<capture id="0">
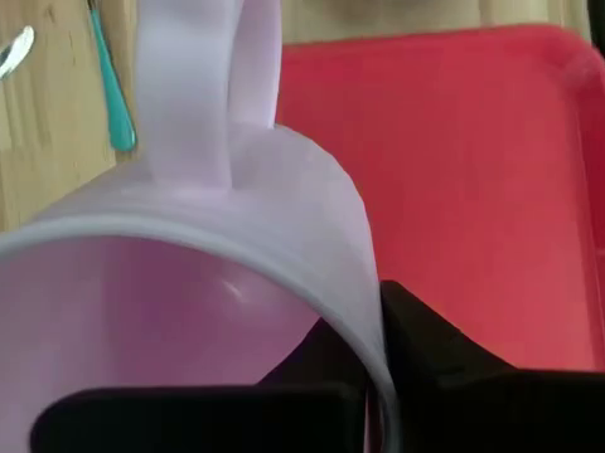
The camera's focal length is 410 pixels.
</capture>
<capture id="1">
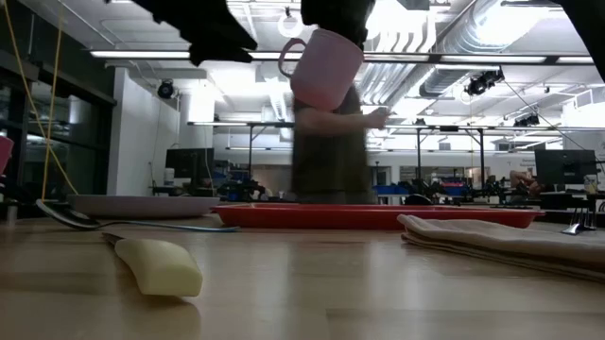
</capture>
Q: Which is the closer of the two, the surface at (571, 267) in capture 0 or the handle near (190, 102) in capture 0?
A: The handle near (190, 102) in capture 0
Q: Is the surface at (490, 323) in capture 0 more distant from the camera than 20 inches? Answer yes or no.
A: No
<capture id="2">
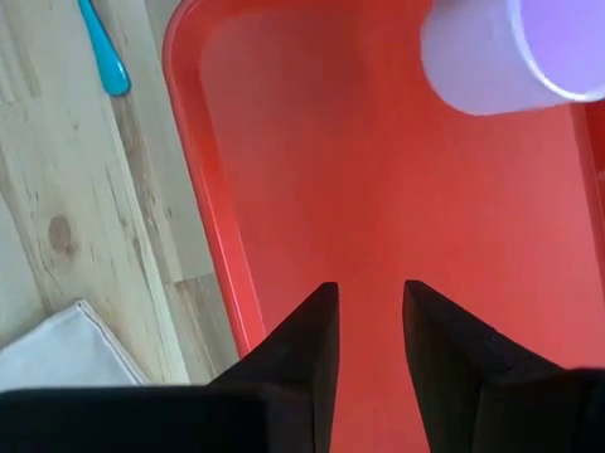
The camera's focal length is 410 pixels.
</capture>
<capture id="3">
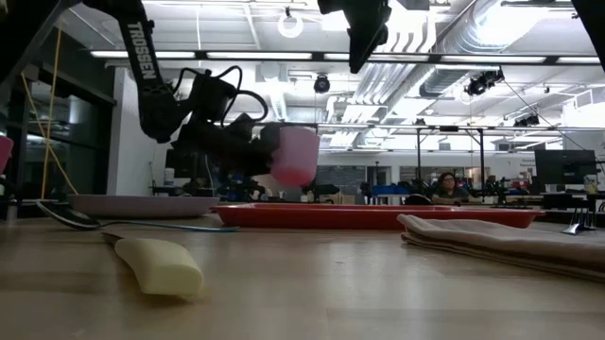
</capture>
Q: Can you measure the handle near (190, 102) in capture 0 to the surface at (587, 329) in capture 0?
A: About 14.9 inches
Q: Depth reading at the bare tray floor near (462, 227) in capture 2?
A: About 13.4 inches
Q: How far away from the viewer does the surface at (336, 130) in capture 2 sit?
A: About 13.0 inches
